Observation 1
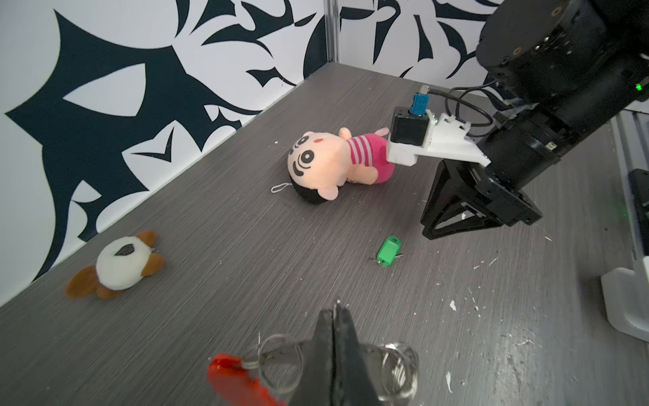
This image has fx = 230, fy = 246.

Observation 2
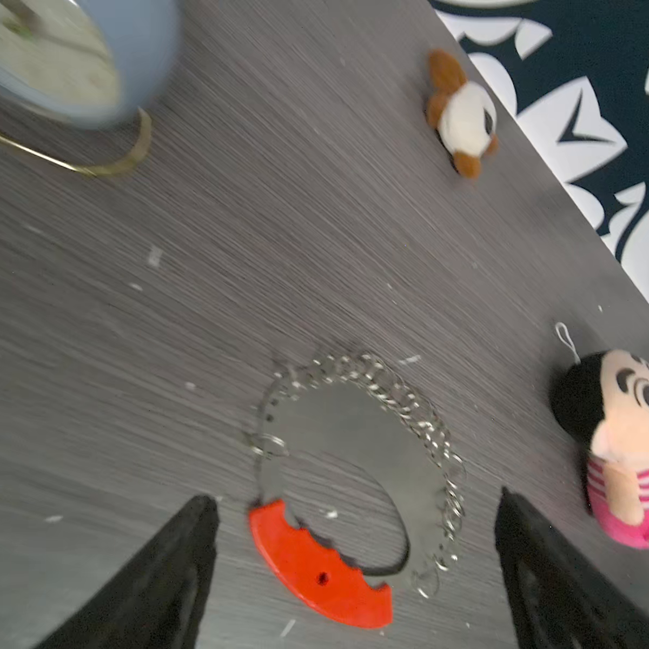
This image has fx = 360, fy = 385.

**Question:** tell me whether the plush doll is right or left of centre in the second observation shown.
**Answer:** Right.

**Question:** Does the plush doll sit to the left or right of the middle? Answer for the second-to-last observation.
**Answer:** Left.

